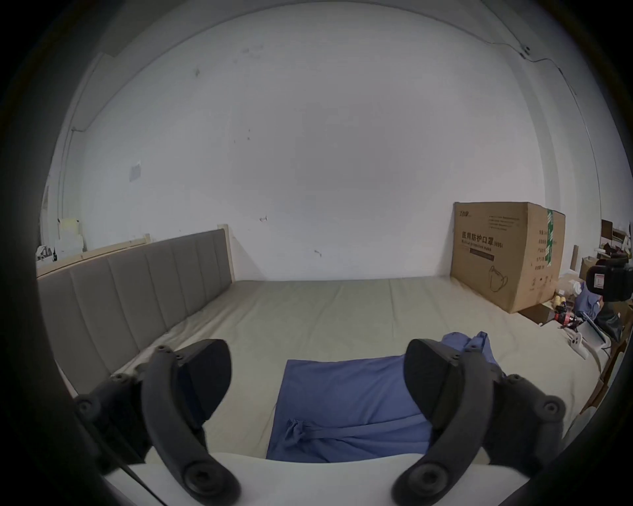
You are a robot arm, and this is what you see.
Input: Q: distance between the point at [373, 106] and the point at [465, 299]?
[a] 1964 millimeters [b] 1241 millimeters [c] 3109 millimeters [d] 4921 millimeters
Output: [b] 1241 millimeters
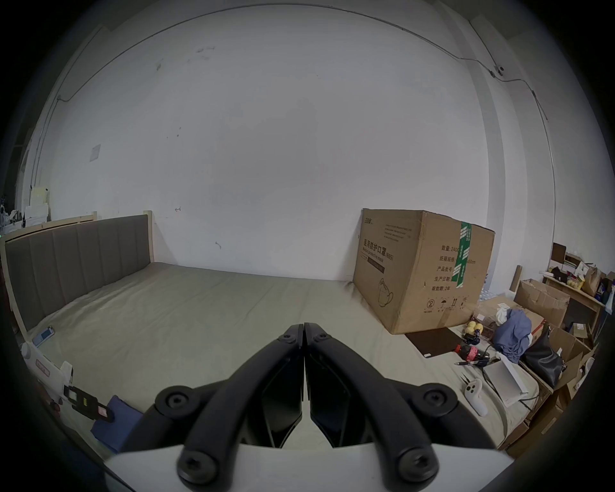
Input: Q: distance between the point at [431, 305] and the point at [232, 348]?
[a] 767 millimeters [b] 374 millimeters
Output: [a] 767 millimeters
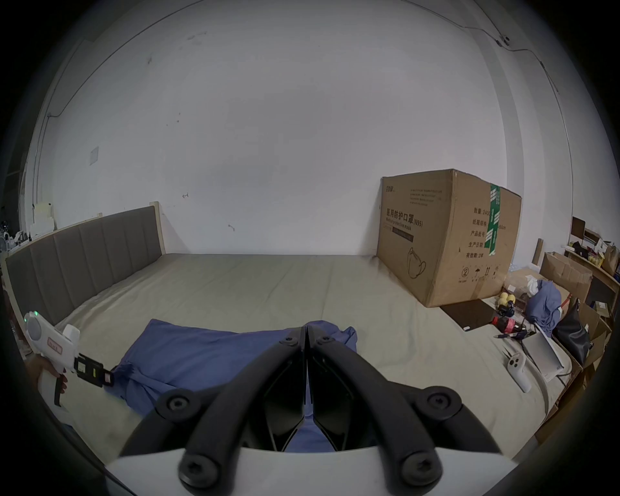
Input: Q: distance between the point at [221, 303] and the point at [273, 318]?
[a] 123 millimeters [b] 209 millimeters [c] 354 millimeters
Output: [b] 209 millimeters
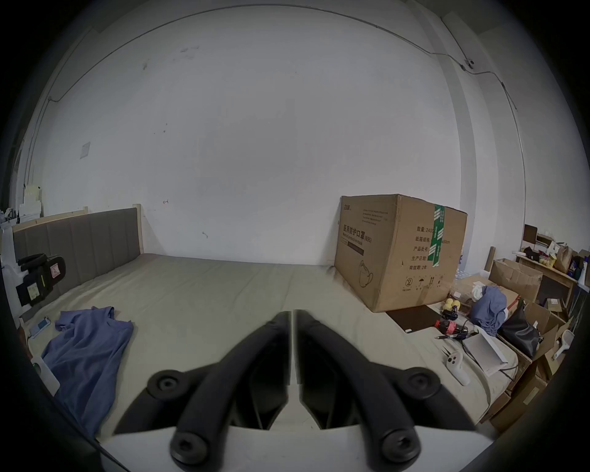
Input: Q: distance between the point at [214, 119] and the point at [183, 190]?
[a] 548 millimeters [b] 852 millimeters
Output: [a] 548 millimeters
